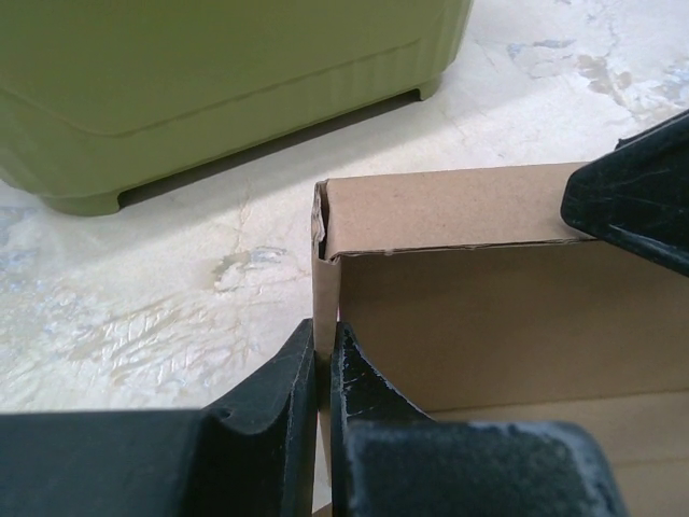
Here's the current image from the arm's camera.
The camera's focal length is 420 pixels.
(1) gripper axis vs the green tub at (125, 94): inside 40mm?
Solution: No
(2) Depth reading at the green tub? [mm] No need to be exact.
Solution: 207mm
(3) how far to the box at (498, 315) from the fingertips
[mm] No need to be exact.
Solution: 68mm
